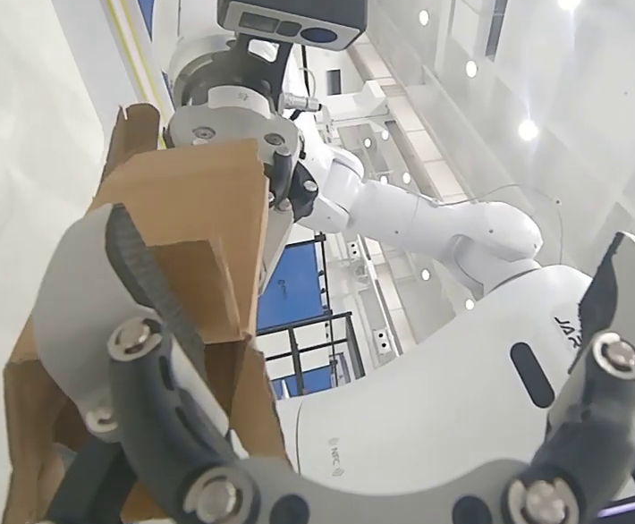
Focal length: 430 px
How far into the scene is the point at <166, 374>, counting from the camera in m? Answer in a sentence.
The camera is separated from the point at <166, 374> by 0.083 metres.

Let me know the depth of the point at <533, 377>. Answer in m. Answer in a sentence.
The z-distance from the camera to the point at <533, 377> is 0.419 metres.

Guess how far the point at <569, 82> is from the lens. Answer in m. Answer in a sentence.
The distance from the camera to the point at <569, 82> is 4.163 metres.

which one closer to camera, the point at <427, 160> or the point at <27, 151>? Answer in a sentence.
Of the point at <27, 151> and the point at <427, 160>, the one nearer the lens is the point at <27, 151>.

